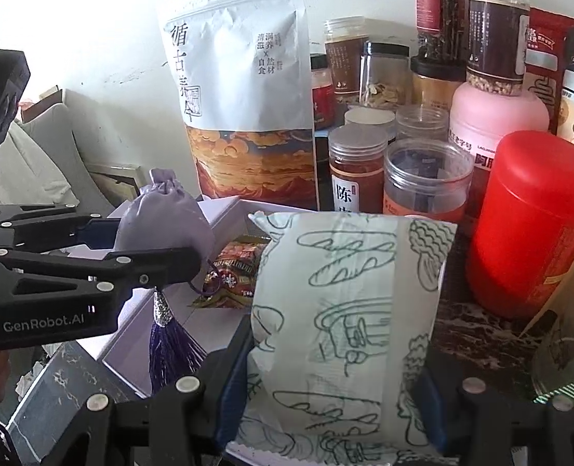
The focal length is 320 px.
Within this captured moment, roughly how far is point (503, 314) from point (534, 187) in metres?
0.132

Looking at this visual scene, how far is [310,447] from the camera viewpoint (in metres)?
0.089

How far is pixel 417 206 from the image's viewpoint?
26.2 cm

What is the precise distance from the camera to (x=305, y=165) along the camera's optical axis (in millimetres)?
320

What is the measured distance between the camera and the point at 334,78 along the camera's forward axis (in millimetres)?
387

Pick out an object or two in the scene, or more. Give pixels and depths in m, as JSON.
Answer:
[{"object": "pale green printed snack packet", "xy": [347, 315], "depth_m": 0.085}, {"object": "pouch", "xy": [159, 221], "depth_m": 0.157}]

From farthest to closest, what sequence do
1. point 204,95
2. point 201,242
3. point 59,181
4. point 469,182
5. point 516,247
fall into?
1. point 59,181
2. point 204,95
3. point 469,182
4. point 516,247
5. point 201,242

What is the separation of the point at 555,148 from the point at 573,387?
0.177 m

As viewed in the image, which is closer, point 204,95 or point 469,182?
point 469,182

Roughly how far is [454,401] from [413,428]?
0.66 inches

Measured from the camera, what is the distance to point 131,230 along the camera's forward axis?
152 mm

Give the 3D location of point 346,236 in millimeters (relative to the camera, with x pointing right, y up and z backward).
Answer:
(18, -1, -94)

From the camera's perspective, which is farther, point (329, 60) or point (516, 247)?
point (329, 60)

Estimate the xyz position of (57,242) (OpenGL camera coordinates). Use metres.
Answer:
(-0.136, -0.005, -0.152)

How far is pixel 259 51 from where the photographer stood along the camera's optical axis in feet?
0.830

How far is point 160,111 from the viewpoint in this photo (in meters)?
0.668

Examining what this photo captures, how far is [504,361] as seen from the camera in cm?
21.0

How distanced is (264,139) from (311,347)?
0.251 metres
